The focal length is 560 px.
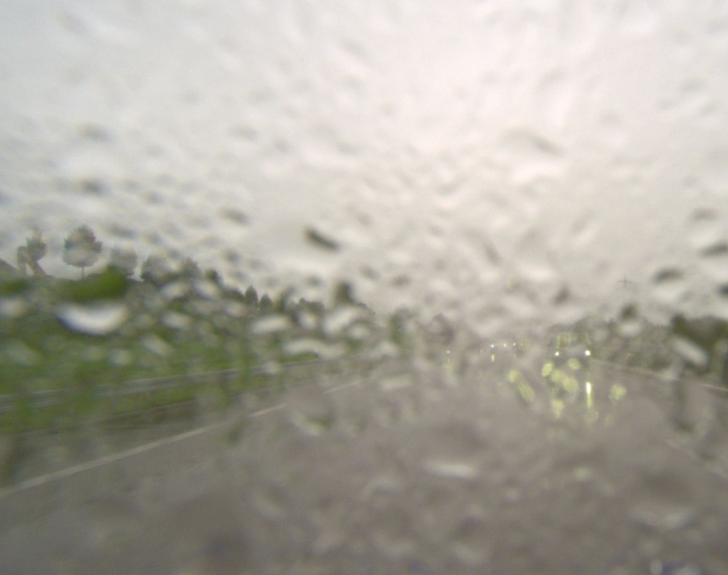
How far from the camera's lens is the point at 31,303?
43.3 m

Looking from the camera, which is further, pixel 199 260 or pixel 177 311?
pixel 199 260

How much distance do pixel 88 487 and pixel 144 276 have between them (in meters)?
65.7

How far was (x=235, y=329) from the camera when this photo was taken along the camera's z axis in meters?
68.5

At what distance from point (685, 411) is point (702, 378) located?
8728 millimetres

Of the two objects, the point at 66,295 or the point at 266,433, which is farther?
the point at 66,295

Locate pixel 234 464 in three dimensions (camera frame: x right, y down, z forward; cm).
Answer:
(-169, 249, 828)

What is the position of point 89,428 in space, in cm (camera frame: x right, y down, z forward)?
(-519, 289, 1253)

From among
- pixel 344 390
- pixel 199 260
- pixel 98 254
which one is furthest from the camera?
pixel 199 260

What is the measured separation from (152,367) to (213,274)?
186ft

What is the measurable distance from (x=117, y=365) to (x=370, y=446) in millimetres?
16775

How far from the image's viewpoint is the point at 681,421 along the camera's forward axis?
9.14 meters

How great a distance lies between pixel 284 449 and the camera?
29.7 feet

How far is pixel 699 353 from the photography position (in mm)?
18828

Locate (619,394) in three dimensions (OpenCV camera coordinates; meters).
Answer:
(6.93, 2.85, 13.87)

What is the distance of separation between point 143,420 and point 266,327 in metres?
68.8

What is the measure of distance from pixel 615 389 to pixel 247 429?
10.1 m

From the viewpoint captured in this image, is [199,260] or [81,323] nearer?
[81,323]

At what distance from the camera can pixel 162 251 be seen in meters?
71.2

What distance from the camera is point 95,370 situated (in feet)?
70.4

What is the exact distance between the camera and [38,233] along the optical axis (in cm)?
5780

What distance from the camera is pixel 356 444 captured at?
912 centimetres

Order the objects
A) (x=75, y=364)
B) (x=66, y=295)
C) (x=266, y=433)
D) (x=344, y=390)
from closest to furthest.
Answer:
(x=266, y=433) < (x=344, y=390) < (x=75, y=364) < (x=66, y=295)
